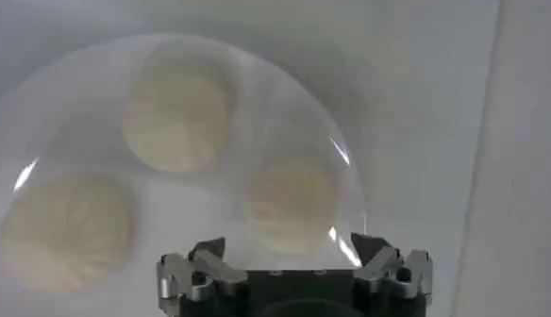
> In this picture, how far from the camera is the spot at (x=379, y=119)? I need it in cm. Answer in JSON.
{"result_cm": 30}
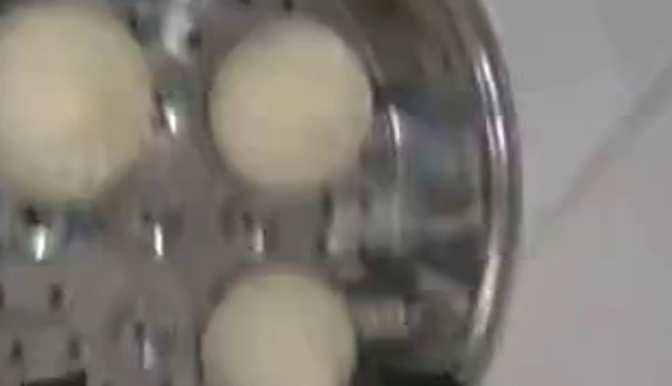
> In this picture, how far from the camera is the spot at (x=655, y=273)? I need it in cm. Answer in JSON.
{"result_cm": 60}
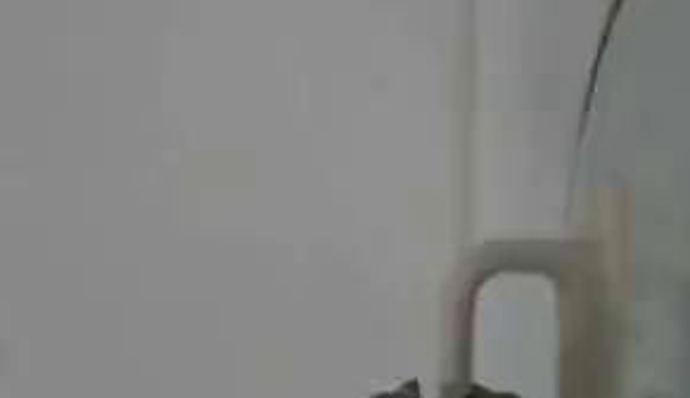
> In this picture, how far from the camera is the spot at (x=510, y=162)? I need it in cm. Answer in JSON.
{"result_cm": 49}
